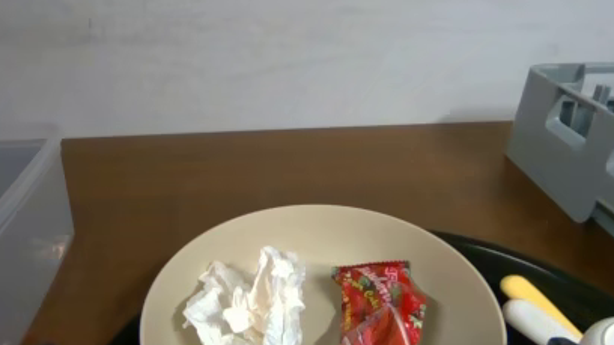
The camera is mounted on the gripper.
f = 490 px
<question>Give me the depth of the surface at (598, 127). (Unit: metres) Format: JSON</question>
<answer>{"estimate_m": 0.424}</answer>
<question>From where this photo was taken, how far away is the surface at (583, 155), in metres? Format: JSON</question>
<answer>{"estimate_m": 0.441}</answer>
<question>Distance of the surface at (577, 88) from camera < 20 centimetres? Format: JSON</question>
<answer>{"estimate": false}</answer>
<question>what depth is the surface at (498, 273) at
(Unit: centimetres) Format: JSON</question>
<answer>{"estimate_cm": 36.6}</answer>
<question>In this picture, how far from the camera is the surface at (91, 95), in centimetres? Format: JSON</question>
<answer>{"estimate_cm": 59.5}</answer>
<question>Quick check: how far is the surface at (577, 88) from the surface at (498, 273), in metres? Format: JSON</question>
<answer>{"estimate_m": 0.291}</answer>
